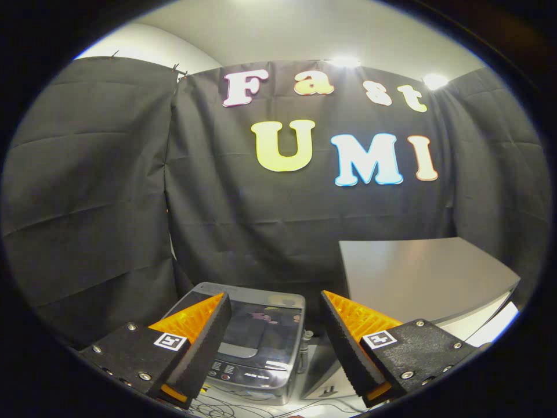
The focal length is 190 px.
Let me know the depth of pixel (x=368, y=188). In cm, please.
85.9 cm.
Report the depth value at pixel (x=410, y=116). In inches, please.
30.4 in.
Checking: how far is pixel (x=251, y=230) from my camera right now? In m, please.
0.913 m.
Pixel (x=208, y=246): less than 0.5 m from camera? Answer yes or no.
No.
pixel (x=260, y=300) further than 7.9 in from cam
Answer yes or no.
Yes.
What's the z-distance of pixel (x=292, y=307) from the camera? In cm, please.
43.7 cm.
